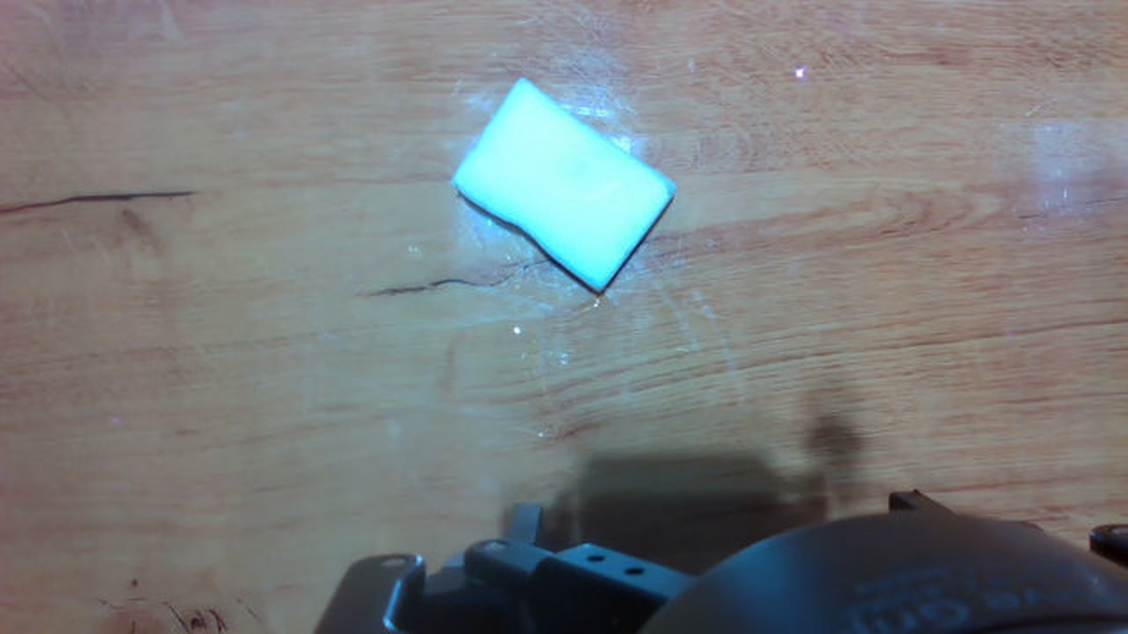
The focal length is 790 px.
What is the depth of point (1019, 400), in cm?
42.8
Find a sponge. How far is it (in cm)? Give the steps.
Position in the image: (547, 175)
Endpoints: (486, 129), (639, 240)
Apparent size = √((639 − 486)² + (240 − 129)²) = 189 px
True size ≈ 9.4 cm
Depth = focal length × true size / apparent size = 790 × 9.4 / 189 = 39.3 cm
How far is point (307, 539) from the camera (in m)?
0.43
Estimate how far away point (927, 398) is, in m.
0.43
